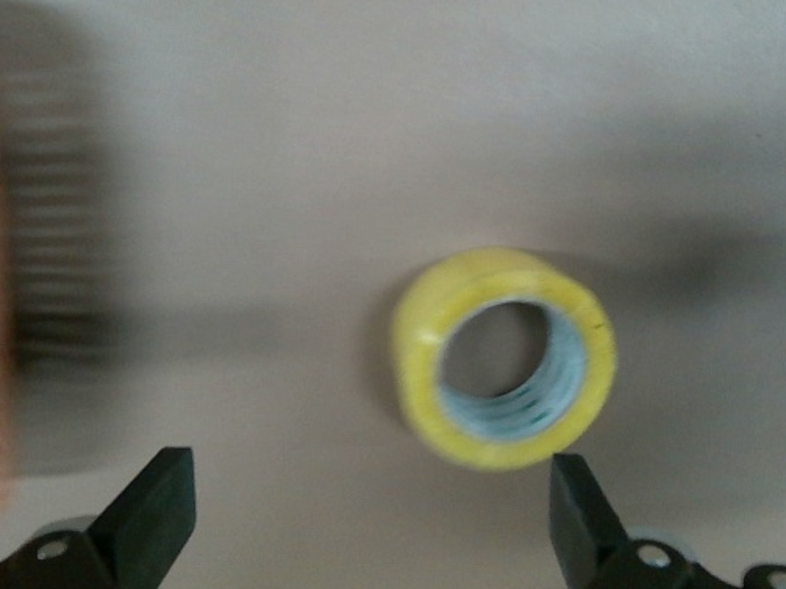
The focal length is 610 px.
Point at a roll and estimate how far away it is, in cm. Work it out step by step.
Position in the image: (511, 430)
Edge pixels: (503, 249), (503, 469)
Size in pixels = 469 - 249 = 220 px
Actual size ≈ 11.6 cm
Depth = focal length × actual size / size in pixels = 610 × 11.6 / 220 = 32.2 cm
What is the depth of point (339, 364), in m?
0.342
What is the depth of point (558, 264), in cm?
34.6
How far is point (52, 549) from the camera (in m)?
0.106
